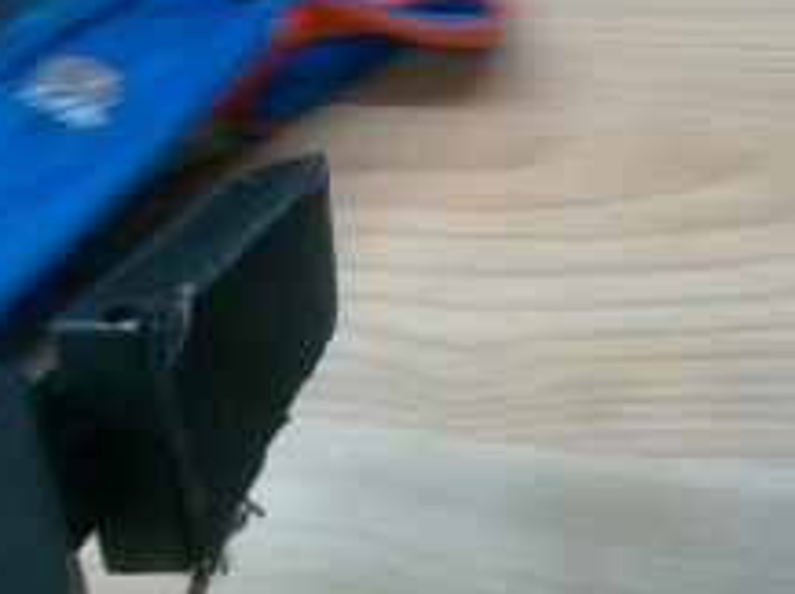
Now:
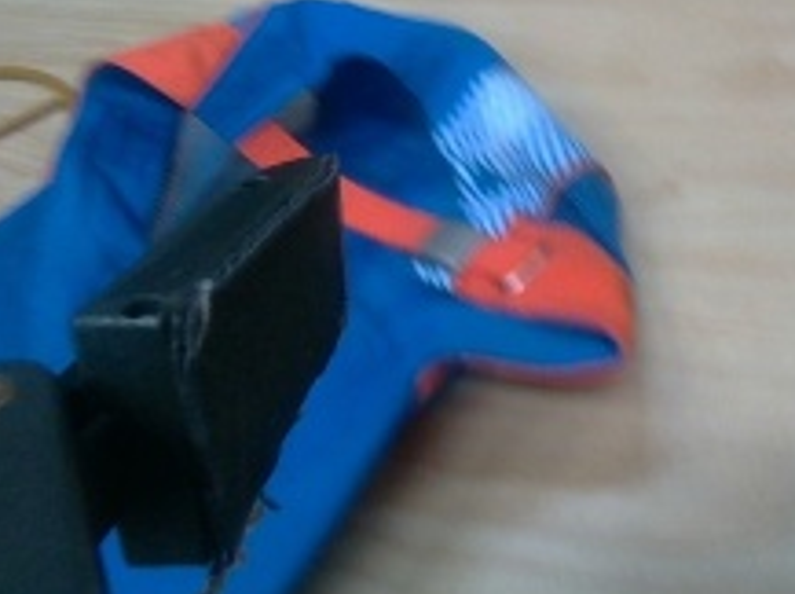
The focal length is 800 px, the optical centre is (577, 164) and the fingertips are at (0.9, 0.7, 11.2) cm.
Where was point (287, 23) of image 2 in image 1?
out of view
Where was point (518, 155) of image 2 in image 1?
out of view
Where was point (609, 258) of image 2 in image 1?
out of view
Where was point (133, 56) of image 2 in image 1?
out of view
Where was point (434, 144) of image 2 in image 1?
out of view
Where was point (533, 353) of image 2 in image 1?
[401, 16]
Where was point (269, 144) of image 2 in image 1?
out of view
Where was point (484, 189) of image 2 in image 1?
out of view
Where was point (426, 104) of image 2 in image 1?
out of view
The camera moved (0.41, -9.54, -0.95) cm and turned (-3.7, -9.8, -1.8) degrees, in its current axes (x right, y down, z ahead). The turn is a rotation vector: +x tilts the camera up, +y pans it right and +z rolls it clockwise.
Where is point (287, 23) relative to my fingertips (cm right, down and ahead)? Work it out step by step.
In image 1: out of view, so can't triangulate
Estimated depth ≈ 27.4 cm
Right of the camera = (x − centre x) × depth / focal length = (287 − 577) × 27.4 / 800 = -9.9 cm
Down from the camera = (y − centre y) × depth / focal length = (23 − 164) × 27.4 / 800 = -4.8 cm
Offset = (right, down, depth) − fingertips = (-9.9, -4.8, 27.4) − (0.9, 0.7, 11.2) = (-10.8, -5.5, 16.2) cm
Between the fingers? no
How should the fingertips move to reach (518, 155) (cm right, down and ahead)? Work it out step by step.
In image 1: out of view, so can't triangulate
Estimated depth ≈ 25.0 cm
Right of the camera = (x − centre x) × depth / focal length = (518 − 577) × 25.0 / 800 = -1.8 cm
Down from the camera = (y − centre y) × depth / focal length = (155 − 164) × 25.0 / 800 = -0.3 cm
Offset = (right, down, depth) − fingertips = (-1.8, -0.3, 25.0) − (0.9, 0.7, 11.2) = (-2.7, -1.0, 13.8) cm
Between the fingers? no
